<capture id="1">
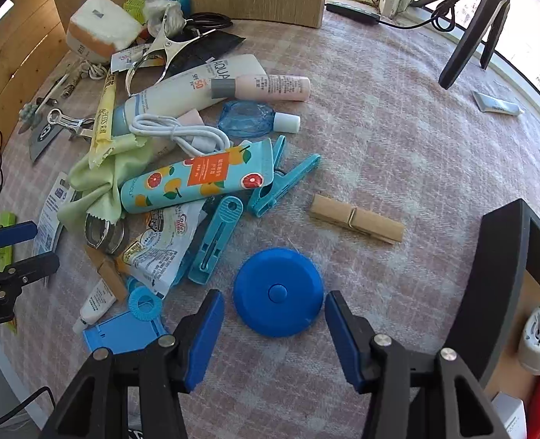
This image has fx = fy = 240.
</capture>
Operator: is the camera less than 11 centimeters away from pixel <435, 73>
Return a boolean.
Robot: false
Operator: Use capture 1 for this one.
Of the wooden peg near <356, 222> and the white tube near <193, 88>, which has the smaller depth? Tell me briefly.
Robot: The wooden peg is closer to the camera.
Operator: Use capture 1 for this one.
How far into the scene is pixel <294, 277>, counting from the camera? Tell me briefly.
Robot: Depth: 12.3 centimeters.
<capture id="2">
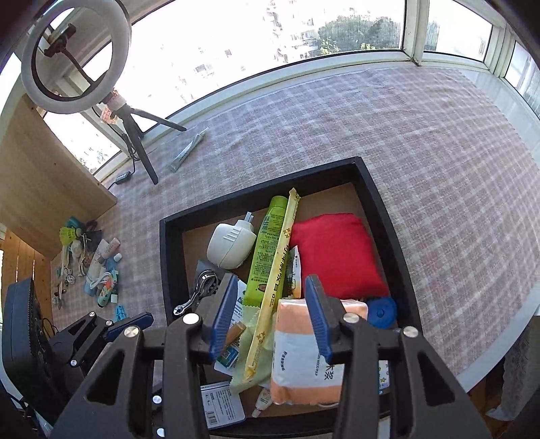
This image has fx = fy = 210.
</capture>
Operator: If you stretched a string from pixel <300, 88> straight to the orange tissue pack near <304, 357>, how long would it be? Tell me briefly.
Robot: Best guess: 50.5 centimeters.
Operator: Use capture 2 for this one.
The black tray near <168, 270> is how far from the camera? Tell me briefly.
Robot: The depth is 27.6 centimeters.
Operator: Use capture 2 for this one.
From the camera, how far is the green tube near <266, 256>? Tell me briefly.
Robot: Looks like 25.7 centimeters.
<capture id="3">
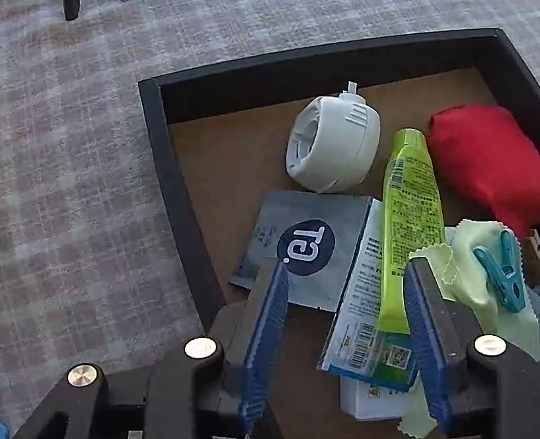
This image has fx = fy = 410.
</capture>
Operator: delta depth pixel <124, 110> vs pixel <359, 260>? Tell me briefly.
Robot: Looks like 6.2 centimeters.
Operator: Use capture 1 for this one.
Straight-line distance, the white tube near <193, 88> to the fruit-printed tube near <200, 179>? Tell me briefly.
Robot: Looks like 8.1 centimeters.
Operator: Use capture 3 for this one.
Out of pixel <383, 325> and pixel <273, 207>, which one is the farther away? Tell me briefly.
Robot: Pixel <273, 207> is further away.
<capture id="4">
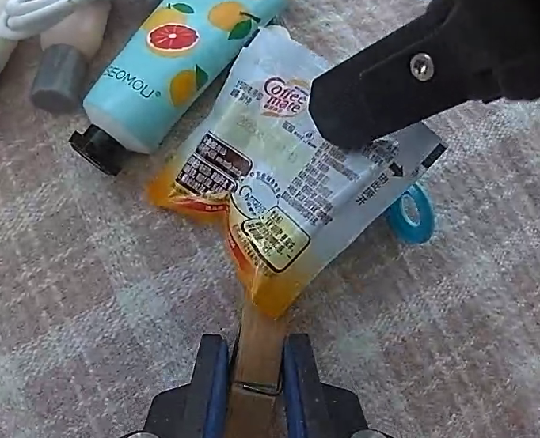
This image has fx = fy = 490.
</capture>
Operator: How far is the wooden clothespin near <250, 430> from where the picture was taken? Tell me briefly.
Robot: Looks like 11.7 centimeters.
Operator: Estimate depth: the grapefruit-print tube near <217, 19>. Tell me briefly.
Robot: Estimated at 12.9 centimeters.
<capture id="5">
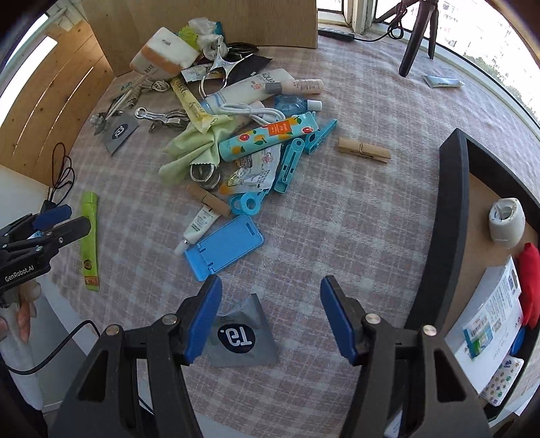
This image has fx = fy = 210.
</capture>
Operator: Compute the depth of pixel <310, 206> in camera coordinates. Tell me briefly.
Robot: I'd say 20.0 centimeters.
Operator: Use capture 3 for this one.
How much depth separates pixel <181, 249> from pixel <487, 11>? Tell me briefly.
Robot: Around 16.5 centimeters deeper.
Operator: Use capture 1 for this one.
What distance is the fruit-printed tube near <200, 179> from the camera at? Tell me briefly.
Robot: Depth: 12.8 centimeters.
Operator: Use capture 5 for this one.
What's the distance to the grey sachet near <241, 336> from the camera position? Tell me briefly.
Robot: Roughly 17.9 centimeters.
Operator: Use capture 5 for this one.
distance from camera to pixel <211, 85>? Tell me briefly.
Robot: I'd estimate 26.2 centimeters.
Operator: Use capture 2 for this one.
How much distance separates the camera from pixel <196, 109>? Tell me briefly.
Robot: Looks like 44.0 centimeters.
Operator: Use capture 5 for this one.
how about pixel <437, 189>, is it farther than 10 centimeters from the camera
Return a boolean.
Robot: true
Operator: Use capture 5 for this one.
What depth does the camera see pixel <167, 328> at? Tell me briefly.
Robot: The depth is 6.8 centimeters.
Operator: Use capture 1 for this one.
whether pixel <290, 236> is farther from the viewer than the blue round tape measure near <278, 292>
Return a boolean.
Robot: true
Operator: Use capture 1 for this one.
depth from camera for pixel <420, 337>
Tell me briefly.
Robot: It's about 11.9 centimeters away.
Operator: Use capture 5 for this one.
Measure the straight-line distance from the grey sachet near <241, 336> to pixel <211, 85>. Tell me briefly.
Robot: I get 34.2 centimeters.
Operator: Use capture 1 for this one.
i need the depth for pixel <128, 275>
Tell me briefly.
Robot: About 13.6 centimeters.
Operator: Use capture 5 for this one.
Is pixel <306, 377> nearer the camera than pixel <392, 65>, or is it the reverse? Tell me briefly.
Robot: Closer: pixel <306, 377>
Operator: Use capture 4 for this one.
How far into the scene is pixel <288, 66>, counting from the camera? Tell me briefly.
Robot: 12.4 centimeters.
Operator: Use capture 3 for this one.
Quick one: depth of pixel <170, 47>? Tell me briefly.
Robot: 30.9 centimeters or so.
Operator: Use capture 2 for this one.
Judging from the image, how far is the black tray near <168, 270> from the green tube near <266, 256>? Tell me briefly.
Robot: Best guess: 14.9 centimeters.
